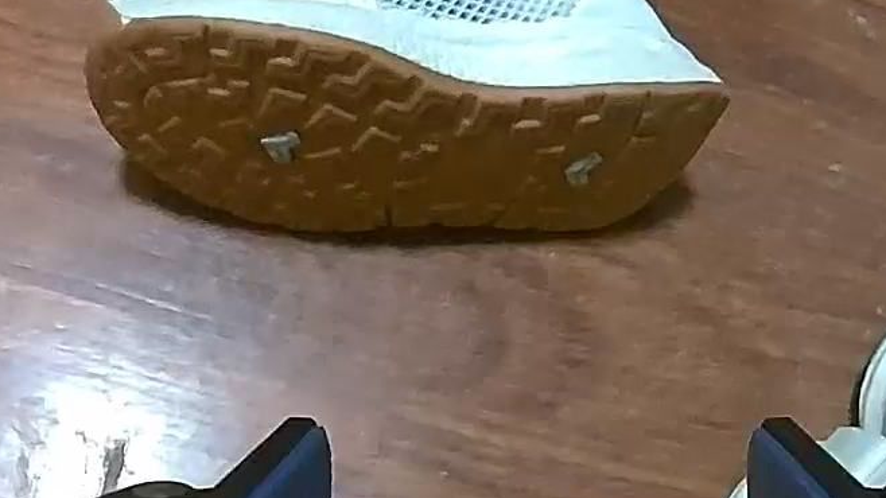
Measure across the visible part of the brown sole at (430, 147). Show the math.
Physical size ≈ 15.3 cm
Opposite edges: (93, 103), (674, 180)
Size in pixels = √((674 − 93)² + (180 − 103)²) = 586 px
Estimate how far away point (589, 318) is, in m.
0.28
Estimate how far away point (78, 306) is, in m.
0.24
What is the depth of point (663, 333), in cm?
28.7
